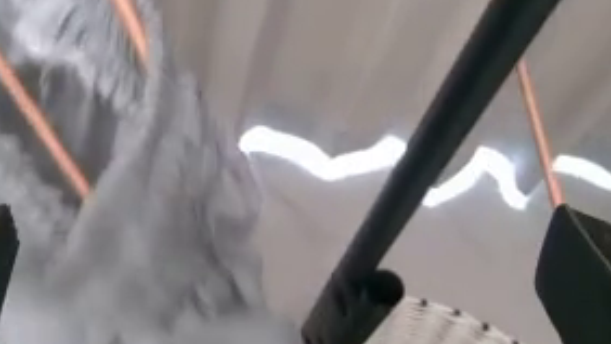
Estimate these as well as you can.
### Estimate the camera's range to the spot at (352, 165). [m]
About 1.402 meters

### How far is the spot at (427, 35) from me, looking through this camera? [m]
About 1.150 meters

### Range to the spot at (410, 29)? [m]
About 1.127 meters

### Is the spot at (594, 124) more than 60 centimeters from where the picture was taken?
Yes

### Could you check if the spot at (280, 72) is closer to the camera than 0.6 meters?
No

